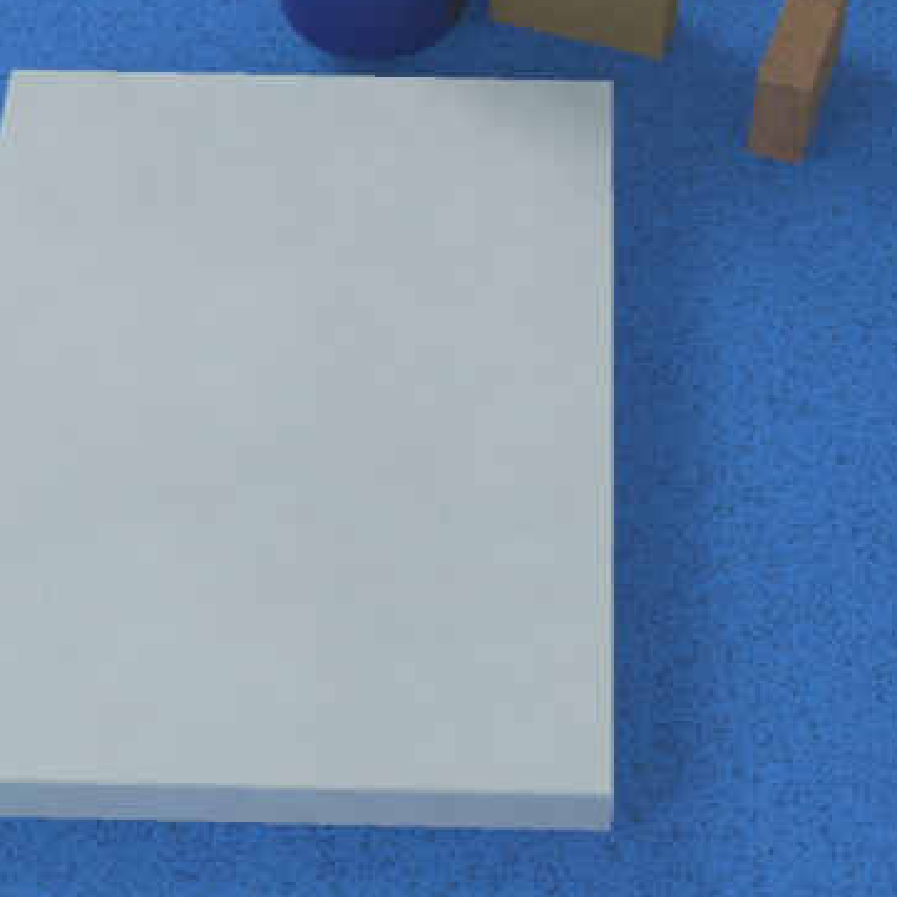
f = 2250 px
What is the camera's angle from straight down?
34°

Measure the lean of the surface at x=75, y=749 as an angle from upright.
90°

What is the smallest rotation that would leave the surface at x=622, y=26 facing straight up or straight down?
90°

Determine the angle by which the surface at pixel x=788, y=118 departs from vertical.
0°

